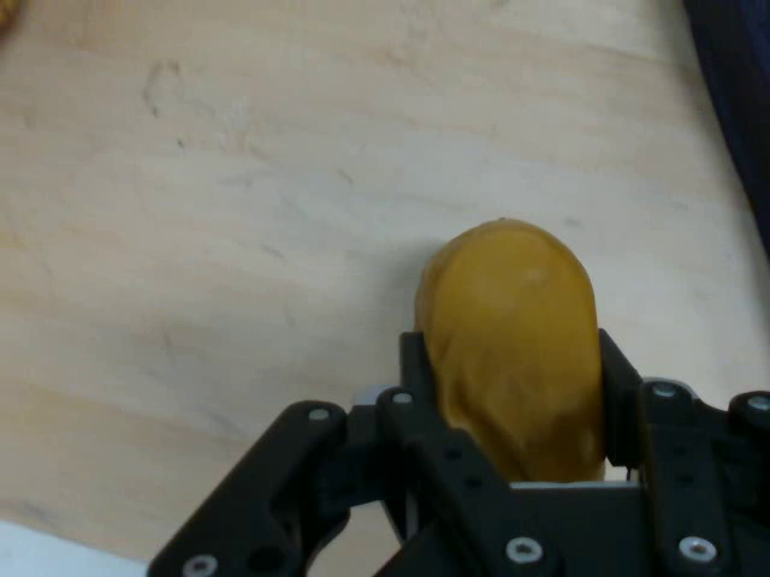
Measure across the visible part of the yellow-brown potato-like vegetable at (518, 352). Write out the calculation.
Physical size: about 3.9 cm
Edges: (431, 360), (599, 345)
Apparent size = sqrt((599 - 431)^2 + (360 - 345)^2) = 169 px
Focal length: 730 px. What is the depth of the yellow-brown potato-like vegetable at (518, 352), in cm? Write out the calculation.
Depth = focal length * physical size / apparent size = 730 * 3.9 / 169 = 16.8 cm
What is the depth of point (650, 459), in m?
0.116
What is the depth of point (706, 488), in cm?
10.7
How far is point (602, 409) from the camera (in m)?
0.166
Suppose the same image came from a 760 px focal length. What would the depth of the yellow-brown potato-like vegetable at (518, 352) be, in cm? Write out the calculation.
Depth = focal length * physical size / apparent size = 760 * 3.9 / 169 = 17.5 cm
